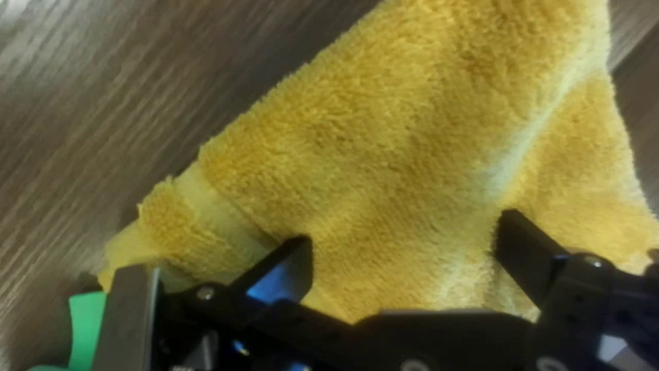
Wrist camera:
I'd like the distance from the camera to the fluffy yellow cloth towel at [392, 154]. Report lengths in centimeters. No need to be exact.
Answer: 13 cm
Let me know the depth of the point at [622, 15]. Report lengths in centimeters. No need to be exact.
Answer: 14 cm
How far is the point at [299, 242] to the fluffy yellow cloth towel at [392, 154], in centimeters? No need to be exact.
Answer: 4 cm
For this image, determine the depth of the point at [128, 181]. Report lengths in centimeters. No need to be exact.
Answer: 12 cm
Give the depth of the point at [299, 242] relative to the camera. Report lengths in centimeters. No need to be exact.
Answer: 13 cm
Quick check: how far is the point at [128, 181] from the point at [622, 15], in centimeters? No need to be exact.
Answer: 19 cm
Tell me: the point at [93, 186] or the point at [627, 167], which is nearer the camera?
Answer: the point at [93, 186]
